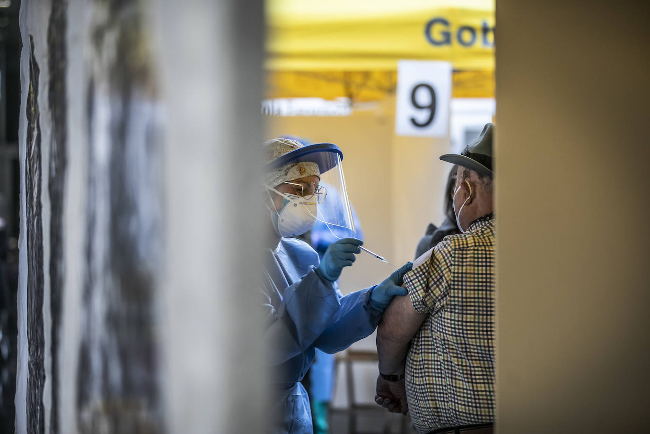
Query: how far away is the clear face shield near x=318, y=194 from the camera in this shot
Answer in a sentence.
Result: The clear face shield near x=318, y=194 lies at roughly 2.17m from the camera.
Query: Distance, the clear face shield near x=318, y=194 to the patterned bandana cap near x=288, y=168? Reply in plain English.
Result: Straight-line distance, the clear face shield near x=318, y=194 to the patterned bandana cap near x=288, y=168: 0.12m.
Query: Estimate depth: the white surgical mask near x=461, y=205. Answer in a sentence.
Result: The distance between the lens and the white surgical mask near x=461, y=205 is 2.11m.
